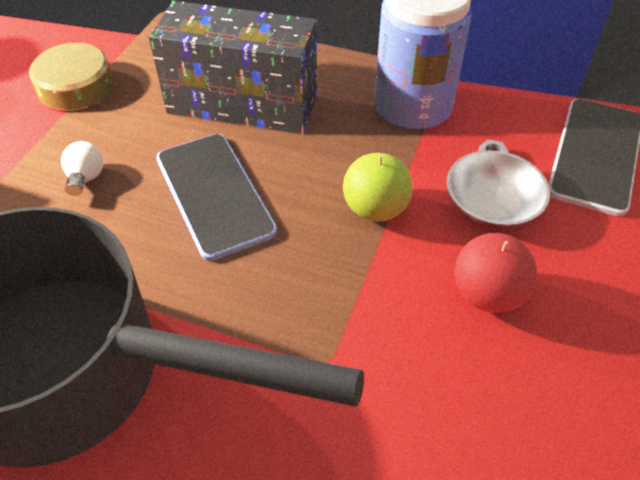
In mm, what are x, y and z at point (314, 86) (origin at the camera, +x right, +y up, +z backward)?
(-6, 167, -706)

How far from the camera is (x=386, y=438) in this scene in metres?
0.481

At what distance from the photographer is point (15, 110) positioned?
716 mm

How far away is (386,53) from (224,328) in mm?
313

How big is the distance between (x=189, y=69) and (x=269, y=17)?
97mm

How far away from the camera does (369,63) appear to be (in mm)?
769

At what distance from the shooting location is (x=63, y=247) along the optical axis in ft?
1.739

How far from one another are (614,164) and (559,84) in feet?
4.259

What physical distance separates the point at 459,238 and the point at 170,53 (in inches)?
13.28

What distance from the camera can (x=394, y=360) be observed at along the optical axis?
52.2 cm

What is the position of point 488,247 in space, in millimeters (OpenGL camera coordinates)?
(135, -6, -518)

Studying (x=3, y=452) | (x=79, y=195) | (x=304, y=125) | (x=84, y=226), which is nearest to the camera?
(x=3, y=452)

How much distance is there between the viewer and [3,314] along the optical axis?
0.544m

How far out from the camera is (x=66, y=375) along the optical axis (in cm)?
50.9

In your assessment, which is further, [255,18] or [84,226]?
[255,18]

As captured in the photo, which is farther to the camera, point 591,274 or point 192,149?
point 192,149

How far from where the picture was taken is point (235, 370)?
0.397m
